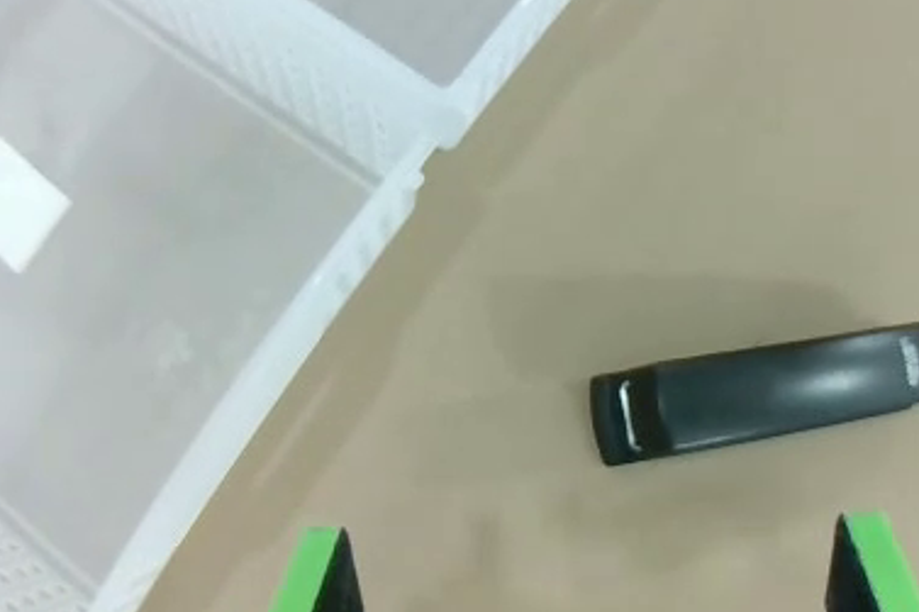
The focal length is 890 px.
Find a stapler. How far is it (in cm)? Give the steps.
Position in the image: (761, 393)
Opposite edges: (755, 347), (772, 438)
Size in pixels = √((772 − 755)² + (438 − 347)²) = 93 px
Actual size ≈ 2.9 cm
Distance = focal length × actual size / size in pixels = 890 × 2.9 / 93 = 27.8 cm
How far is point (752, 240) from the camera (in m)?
0.329
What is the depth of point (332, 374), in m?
0.303
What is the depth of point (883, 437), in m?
0.322
